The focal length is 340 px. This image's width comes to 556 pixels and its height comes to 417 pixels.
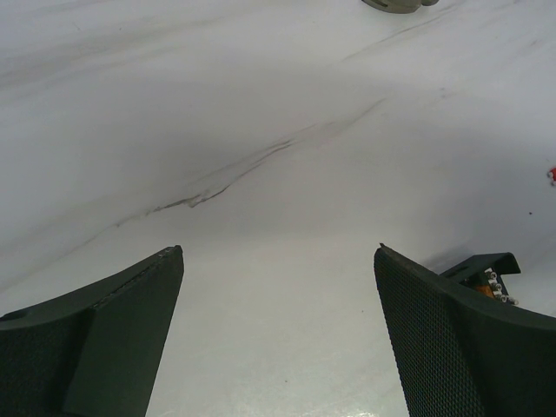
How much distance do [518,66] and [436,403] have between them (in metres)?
0.407

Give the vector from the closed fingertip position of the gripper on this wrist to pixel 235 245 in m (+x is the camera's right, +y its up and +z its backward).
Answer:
(-0.024, -0.007, -0.093)

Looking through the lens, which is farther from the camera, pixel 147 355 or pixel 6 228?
pixel 6 228

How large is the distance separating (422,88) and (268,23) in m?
0.154

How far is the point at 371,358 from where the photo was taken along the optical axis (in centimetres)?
25.7

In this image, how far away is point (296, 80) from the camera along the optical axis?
280 millimetres

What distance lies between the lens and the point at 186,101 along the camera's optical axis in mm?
250

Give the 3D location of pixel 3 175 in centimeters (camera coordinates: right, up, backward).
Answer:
(-17.1, 2.1, -20.9)

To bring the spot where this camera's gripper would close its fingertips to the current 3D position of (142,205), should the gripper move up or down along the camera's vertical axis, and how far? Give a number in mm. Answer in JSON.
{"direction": "up", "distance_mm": 21}

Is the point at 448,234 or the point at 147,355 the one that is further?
the point at 448,234

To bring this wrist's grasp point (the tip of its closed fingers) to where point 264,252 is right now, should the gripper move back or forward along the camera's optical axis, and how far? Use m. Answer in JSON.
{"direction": "forward", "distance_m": 0.098}

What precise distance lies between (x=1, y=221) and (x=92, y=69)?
0.116 m

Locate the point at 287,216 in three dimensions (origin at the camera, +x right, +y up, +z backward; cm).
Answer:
(0.7, -0.5, -25.7)

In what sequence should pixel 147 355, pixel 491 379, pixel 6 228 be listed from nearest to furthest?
pixel 491 379, pixel 147 355, pixel 6 228

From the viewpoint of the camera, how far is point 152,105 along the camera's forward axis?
0.243 metres

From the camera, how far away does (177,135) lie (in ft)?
0.800

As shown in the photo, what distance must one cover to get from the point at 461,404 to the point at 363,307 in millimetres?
190

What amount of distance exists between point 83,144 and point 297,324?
0.631 ft

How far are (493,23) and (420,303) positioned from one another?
0.400 meters

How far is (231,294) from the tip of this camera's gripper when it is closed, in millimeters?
99

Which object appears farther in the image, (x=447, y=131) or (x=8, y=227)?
(x=447, y=131)

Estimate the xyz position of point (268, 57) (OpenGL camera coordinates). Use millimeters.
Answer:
(-8, 124, -276)

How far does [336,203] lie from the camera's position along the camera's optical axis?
0.889 feet

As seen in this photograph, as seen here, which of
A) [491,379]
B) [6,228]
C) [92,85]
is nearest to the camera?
[491,379]

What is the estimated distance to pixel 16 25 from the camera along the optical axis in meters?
0.226

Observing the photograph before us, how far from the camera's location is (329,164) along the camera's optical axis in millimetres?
275

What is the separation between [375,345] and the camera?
0.852 ft
